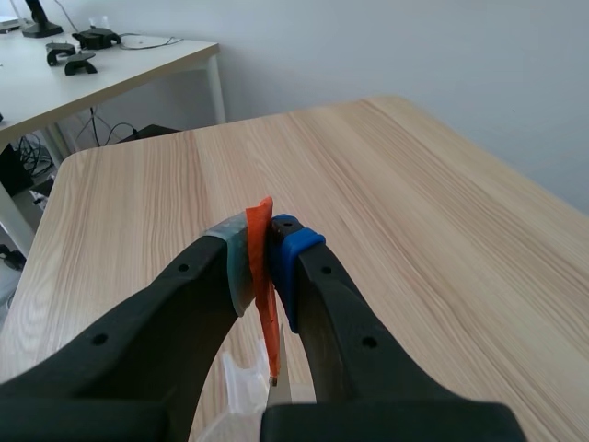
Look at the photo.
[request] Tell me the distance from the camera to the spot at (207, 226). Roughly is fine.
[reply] 42 cm.
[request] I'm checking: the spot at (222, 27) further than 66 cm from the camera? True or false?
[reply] True.
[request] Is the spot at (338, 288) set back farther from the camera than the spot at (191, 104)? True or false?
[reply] False.
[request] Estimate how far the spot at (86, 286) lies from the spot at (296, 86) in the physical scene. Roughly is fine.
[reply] 78 cm.
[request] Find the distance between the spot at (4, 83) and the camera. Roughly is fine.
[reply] 79 cm.
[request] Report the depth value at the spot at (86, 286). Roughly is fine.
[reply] 36 cm.
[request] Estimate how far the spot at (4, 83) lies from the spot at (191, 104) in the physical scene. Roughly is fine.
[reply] 46 cm.
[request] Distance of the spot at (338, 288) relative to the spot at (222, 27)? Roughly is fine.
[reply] 106 cm.
